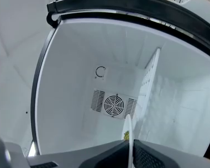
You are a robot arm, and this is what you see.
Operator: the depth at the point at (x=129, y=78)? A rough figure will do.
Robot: Around 33 centimeters
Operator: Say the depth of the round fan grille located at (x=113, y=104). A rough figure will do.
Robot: Around 33 centimeters
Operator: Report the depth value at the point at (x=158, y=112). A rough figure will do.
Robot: Around 28 centimeters
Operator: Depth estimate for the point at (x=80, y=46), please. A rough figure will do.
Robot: Around 27 centimeters
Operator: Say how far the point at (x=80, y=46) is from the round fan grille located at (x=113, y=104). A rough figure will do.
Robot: Around 23 centimeters
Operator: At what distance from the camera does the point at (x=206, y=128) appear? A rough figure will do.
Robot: Around 8 centimeters
